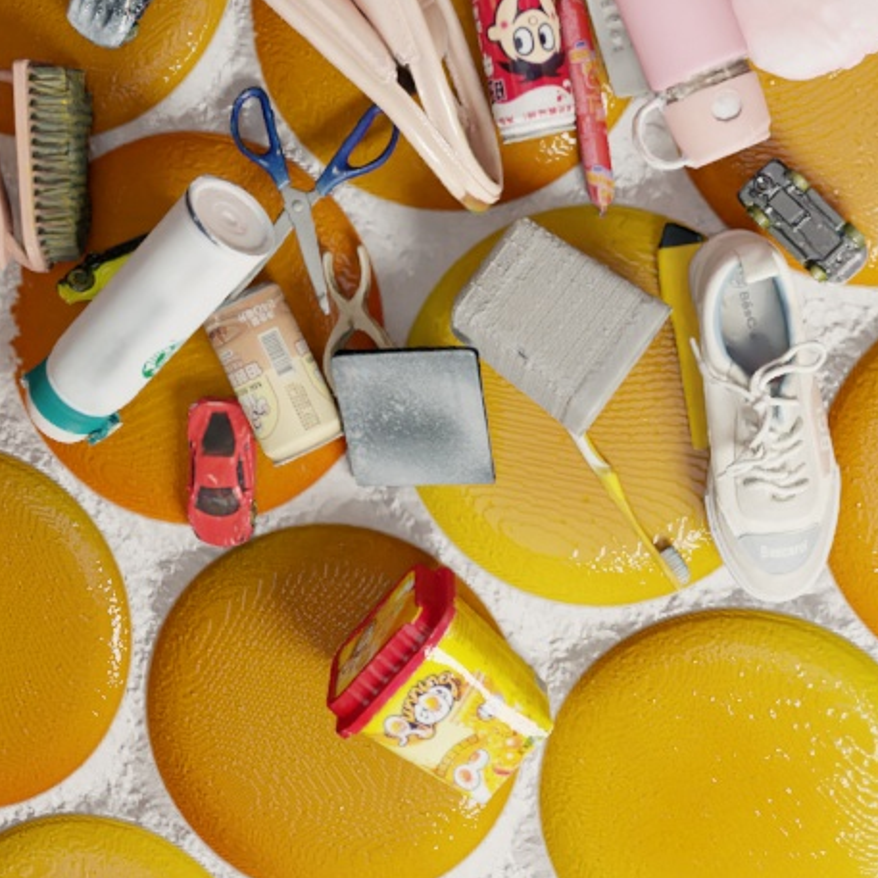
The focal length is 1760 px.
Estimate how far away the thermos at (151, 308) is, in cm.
117.6
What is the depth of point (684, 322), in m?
1.152
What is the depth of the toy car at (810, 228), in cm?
112.9
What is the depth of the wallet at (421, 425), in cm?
117.1
